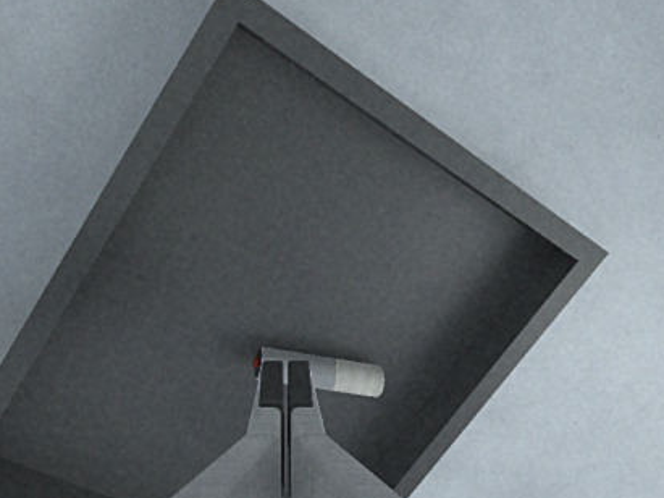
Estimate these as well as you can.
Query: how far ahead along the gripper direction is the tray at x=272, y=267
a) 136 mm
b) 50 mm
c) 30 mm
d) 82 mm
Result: c
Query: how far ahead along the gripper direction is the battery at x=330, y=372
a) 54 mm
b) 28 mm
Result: b
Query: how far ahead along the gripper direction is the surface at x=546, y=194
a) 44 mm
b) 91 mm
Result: a
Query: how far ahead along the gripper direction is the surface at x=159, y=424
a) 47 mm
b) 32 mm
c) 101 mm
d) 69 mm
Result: b
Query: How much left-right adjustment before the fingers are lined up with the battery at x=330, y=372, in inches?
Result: 0.6 in right.
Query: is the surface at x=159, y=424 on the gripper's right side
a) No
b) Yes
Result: a
